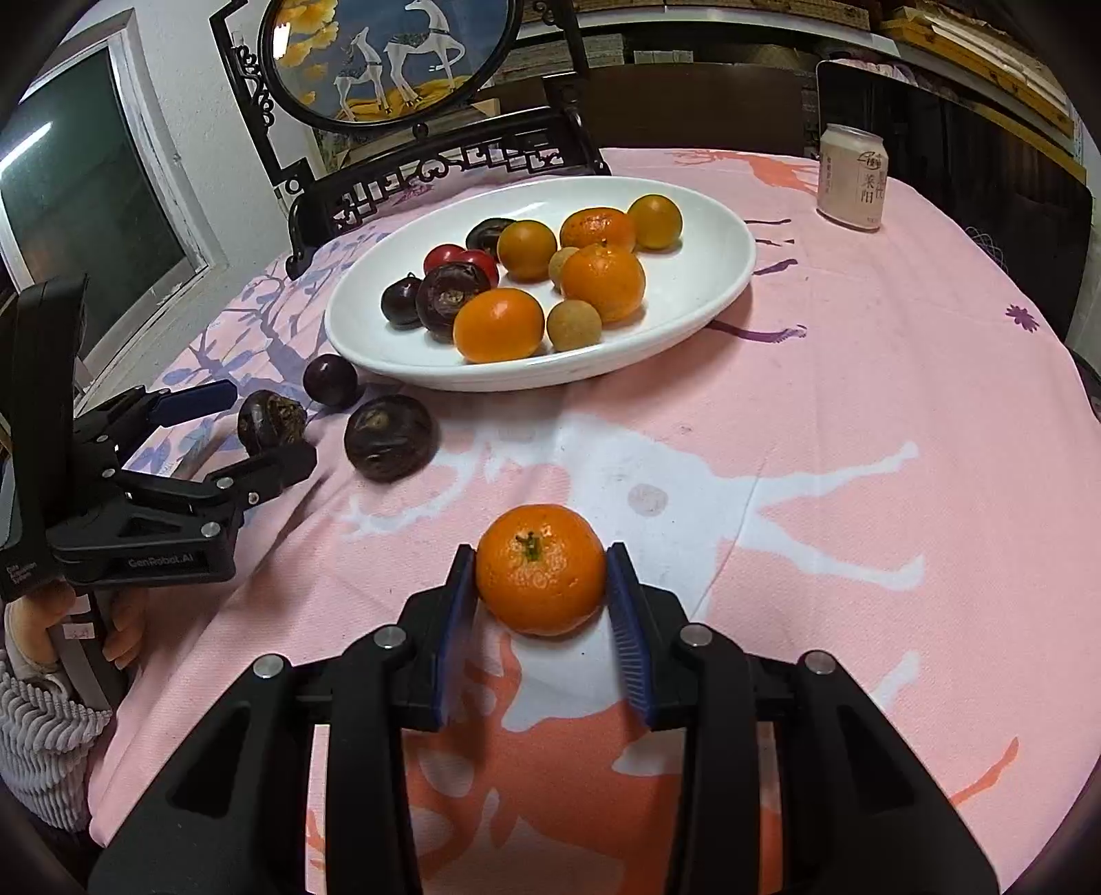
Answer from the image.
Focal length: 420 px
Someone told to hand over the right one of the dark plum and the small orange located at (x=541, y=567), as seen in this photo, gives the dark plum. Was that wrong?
yes
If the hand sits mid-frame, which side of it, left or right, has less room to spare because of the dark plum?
left
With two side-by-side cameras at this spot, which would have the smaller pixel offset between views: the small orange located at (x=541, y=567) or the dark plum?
the dark plum
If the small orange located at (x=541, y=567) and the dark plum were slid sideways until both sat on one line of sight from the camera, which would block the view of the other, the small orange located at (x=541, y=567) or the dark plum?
the small orange
